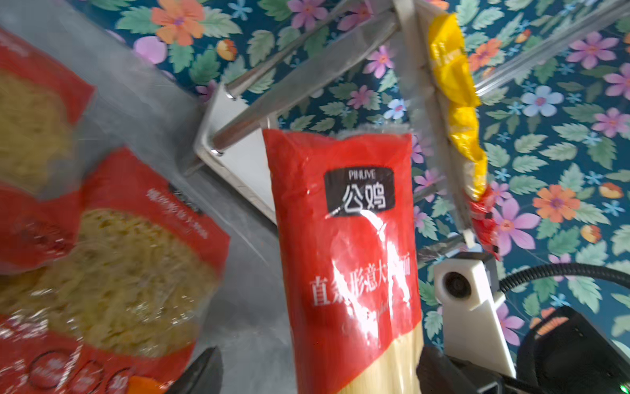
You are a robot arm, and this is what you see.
Operator: Distance to the spot at (33, 319) exceeds distance to the red spaghetti pack at (350, 258) by how much (centimeters)?
Robot: Something like 5.1 cm.
Operator: the depth at the spot at (282, 27) (centimeters)?
Robot: The camera is 49.9 cm from the spot at (282, 27).
Operator: Distance of the spot at (26, 149) from the lens (centimeters)?
Robot: That's 20.8 cm.
Operator: How far is the spot at (67, 306) located from the red spaghetti pack at (350, 258) (centimeters)?
Robot: 20.8 cm or so.
